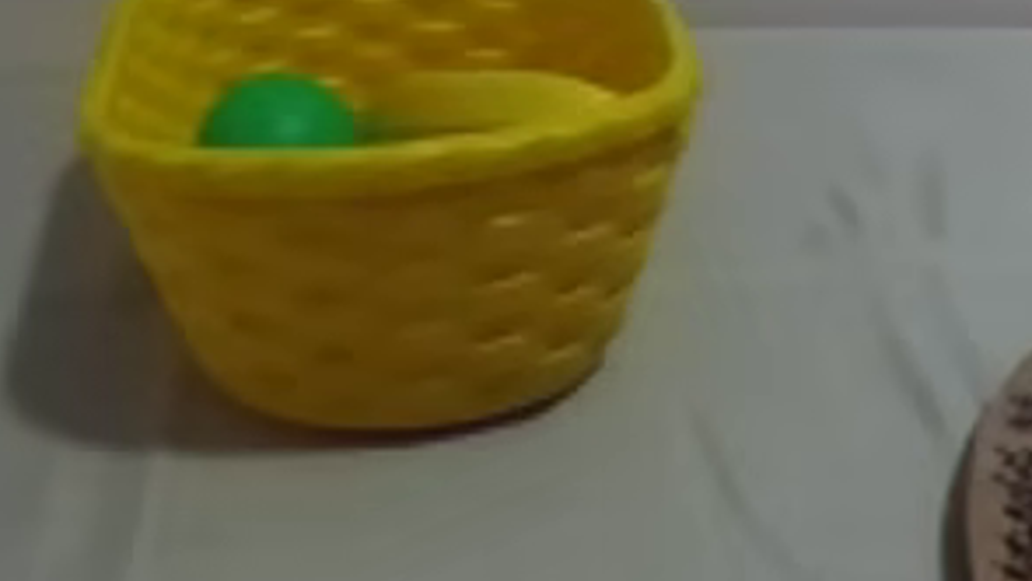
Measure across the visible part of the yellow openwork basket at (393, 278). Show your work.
Actual span ≈ 16.9 cm
Opposite edges: (96, 157), (676, 157)
Apparent span = 676 − 96 = 580 px
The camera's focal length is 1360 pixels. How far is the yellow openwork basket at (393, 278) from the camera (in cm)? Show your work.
Distance from the camera = focal length × actual span / apparent span = 1360 × 16.9 / 580 = 39.6 cm
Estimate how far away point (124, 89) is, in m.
0.440
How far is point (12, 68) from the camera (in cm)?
67.1
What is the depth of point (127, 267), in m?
0.528
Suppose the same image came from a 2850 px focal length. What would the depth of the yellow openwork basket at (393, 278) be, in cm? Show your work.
Distance from the camera = focal length × actual span / apparent span = 2850 × 16.9 / 580 = 83.0 cm
